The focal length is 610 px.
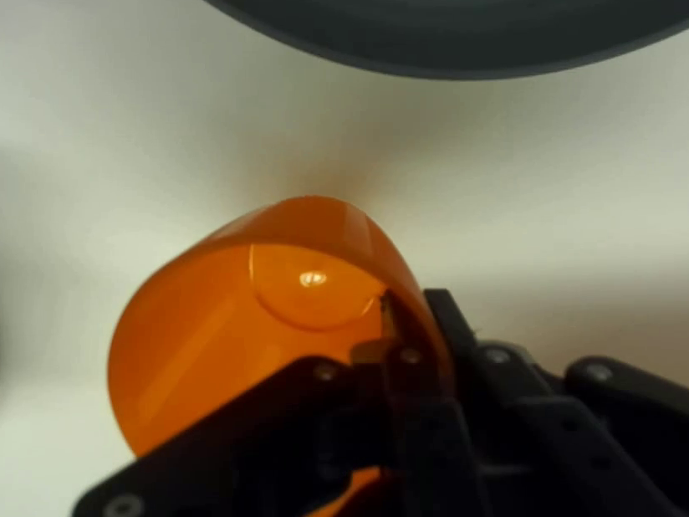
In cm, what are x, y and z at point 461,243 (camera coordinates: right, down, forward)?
(4.6, -0.6, 24.5)

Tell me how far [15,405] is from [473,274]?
20.7 centimetres

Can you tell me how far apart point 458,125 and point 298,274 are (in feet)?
0.270

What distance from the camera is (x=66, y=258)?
24.3 cm

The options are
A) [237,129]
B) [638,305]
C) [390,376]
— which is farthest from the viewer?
[638,305]

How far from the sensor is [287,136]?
0.230 metres

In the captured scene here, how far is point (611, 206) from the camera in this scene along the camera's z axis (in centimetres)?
24.1

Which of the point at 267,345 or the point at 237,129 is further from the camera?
the point at 237,129

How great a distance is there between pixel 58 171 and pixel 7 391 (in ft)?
0.343

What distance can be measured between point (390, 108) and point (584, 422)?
15.2 centimetres

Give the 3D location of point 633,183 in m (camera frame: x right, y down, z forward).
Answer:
(0.108, -0.028, 0.238)

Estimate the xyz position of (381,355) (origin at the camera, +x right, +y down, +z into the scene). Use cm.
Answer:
(0.8, 2.2, 14.0)

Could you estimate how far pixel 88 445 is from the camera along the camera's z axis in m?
0.273

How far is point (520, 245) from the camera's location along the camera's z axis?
24.5cm

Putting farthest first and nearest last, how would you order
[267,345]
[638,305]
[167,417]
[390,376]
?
[638,305] > [267,345] > [167,417] > [390,376]

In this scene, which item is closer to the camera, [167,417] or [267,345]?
[167,417]

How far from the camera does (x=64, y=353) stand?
0.257 metres

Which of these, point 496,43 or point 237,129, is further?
point 237,129

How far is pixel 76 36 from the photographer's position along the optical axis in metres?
0.218

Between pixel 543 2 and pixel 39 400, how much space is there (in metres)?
0.251

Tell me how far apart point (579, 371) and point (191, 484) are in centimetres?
7.8

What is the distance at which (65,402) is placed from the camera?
0.265 metres

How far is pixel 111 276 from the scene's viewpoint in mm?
246
